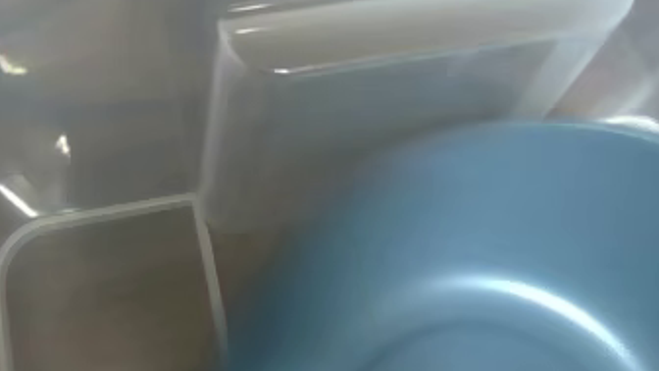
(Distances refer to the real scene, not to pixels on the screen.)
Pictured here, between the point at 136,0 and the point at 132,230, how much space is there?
92 millimetres

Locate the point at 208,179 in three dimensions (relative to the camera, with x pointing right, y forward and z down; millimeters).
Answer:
(-40, 205, -2)

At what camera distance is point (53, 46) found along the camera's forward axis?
223mm

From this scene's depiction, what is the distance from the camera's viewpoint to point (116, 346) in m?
0.19

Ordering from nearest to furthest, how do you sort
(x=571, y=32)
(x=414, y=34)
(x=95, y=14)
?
(x=414, y=34), (x=571, y=32), (x=95, y=14)

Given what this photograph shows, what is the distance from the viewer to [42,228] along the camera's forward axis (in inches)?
7.67

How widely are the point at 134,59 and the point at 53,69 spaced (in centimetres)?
2.9

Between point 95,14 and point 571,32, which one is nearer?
point 571,32

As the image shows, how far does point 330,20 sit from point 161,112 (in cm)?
11.4

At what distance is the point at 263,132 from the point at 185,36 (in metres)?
0.10

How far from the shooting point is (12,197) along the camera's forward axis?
0.20 m

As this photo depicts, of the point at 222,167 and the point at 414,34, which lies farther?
the point at 222,167

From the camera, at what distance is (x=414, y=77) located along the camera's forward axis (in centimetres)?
15.7

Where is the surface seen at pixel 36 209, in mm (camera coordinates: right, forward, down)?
(-99, 202, 8)

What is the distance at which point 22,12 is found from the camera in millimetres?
225

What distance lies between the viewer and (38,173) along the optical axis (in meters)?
0.21

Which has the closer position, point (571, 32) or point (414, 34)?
point (414, 34)

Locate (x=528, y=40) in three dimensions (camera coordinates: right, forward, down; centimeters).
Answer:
(4.5, 15.8, -3.4)

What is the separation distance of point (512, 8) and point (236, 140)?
0.224ft

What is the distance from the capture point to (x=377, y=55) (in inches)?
5.58

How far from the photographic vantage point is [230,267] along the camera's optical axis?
202 mm

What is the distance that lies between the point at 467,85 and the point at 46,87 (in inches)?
5.68

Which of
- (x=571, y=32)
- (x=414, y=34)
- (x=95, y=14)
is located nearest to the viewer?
(x=414, y=34)
